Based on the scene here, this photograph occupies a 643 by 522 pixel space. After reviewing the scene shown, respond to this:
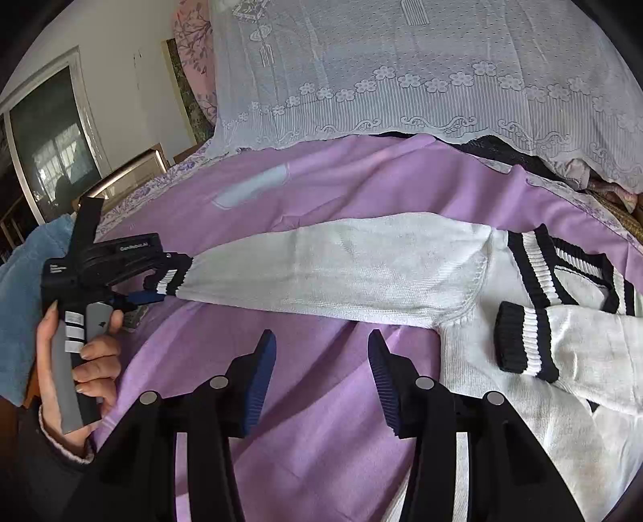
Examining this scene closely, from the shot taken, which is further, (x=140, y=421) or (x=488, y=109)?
(x=488, y=109)

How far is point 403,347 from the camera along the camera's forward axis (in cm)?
18.5

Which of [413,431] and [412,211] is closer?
[413,431]

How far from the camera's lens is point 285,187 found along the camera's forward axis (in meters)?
0.42

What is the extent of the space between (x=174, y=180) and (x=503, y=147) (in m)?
0.93

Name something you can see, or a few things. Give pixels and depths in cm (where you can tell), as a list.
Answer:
- lace cover (402,72)
- white knit sweater (402,269)
- purple bedsheet (321,188): 39.5 cm

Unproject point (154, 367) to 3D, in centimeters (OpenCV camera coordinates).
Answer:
(-17.2, 9.5, 20.0)

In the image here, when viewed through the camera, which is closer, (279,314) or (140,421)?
(140,421)

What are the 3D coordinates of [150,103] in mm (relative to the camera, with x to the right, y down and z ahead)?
(-1049, -1036, 961)

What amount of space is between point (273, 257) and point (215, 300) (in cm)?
8.1

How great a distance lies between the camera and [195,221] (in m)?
0.41

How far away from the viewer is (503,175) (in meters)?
0.33

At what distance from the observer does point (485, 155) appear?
0.43 metres

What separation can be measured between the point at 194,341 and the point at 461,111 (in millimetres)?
623

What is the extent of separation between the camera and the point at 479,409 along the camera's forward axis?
2.52 inches

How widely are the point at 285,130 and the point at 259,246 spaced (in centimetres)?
52.7

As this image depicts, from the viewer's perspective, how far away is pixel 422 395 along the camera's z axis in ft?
0.23

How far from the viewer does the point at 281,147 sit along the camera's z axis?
0.64m
